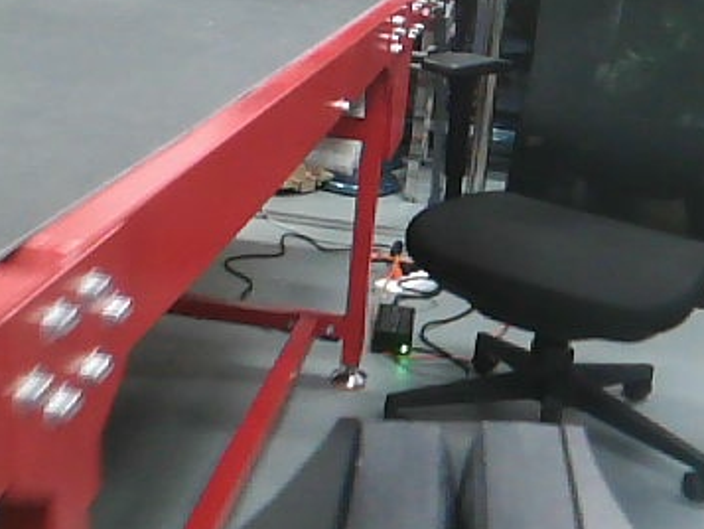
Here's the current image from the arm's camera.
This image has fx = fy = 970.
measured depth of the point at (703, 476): 171 centimeters
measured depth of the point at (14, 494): 50 centimeters
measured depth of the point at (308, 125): 106 centimeters
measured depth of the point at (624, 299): 141 centimeters
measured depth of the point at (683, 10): 172 centimeters
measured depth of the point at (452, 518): 11 centimeters
